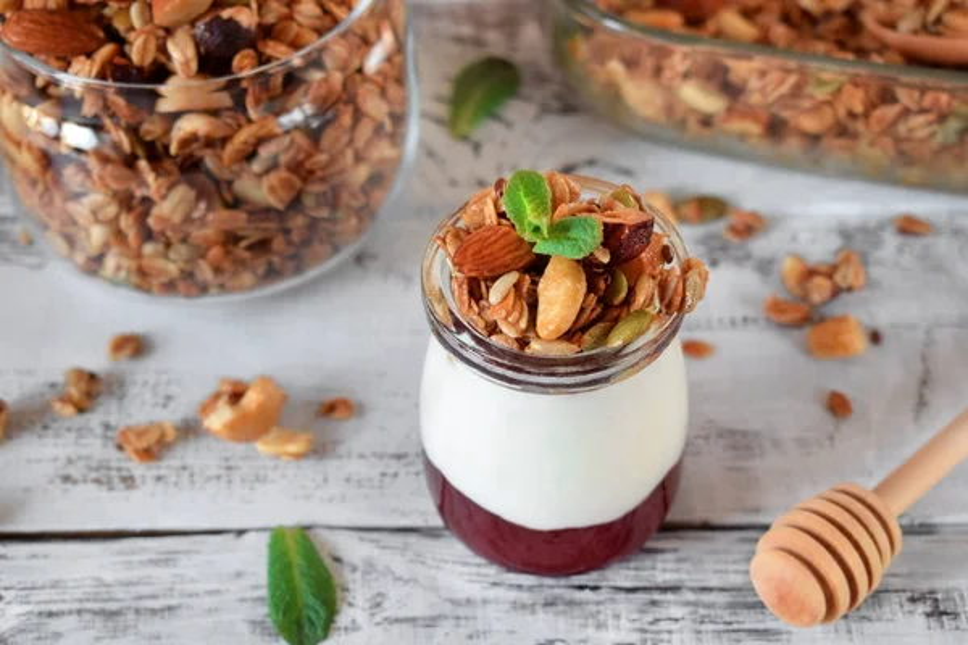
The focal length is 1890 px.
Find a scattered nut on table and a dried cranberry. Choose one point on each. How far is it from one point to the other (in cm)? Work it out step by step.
Scattered nut on table: pixel (242, 408), depth ≈ 53.7 cm
Dried cranberry: pixel (221, 42), depth ≈ 50.9 cm
Difference in the image plane ≈ 10.0 cm
Depth difference = 53.7 - 50.9 = 2.8 cm
Straight-line distance = sqrt(difference in the image plane^2 + depth difference^2) = sqrt(10.0^2 + 2.8^2) = 10.4 cm
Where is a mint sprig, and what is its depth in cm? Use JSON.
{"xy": [539, 218], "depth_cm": 43.3}
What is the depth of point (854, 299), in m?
0.584
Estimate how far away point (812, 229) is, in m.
0.606
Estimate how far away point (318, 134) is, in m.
0.533
